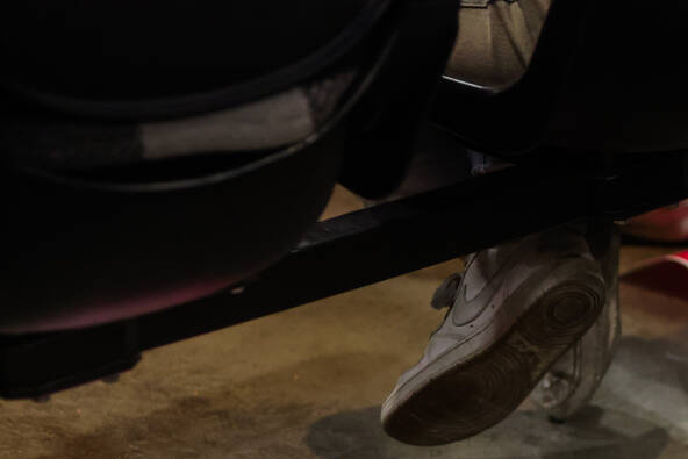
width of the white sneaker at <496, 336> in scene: 12 centimeters
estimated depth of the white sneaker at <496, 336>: 195 centimeters
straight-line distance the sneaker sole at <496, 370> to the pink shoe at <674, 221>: 80 centimeters
